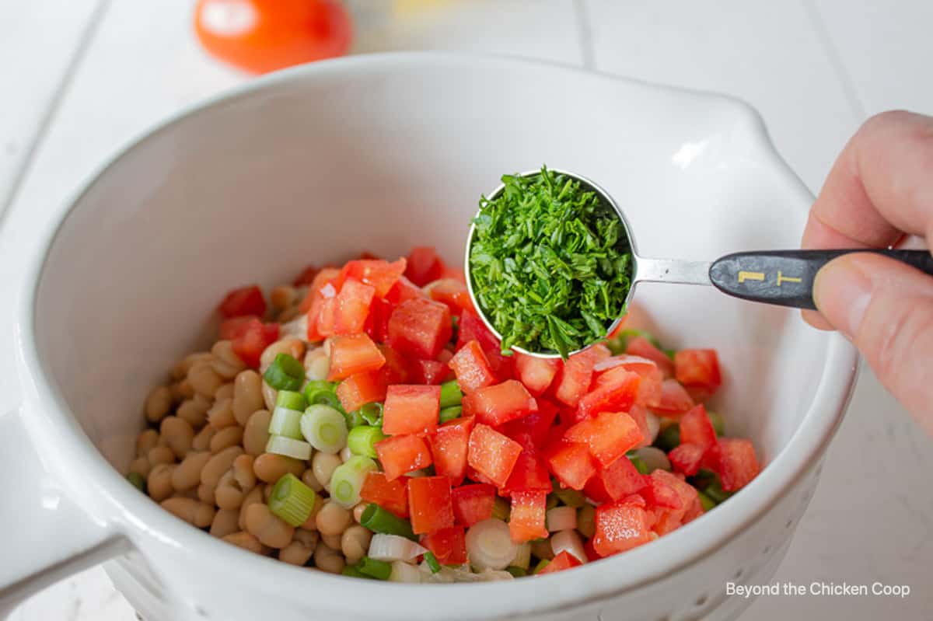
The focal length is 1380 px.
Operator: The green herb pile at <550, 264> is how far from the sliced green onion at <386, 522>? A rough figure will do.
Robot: Roughly 0.07 meters.
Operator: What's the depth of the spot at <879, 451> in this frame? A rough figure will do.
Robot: It's roughly 0.40 meters from the lens.
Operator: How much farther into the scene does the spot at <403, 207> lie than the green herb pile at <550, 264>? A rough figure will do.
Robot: The spot at <403, 207> is 0.08 meters farther back.
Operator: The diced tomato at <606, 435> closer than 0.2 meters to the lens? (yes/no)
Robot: No
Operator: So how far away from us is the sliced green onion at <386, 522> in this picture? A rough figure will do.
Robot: Approximately 0.33 meters.
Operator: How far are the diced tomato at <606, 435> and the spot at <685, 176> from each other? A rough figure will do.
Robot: Somewhere around 0.09 meters.
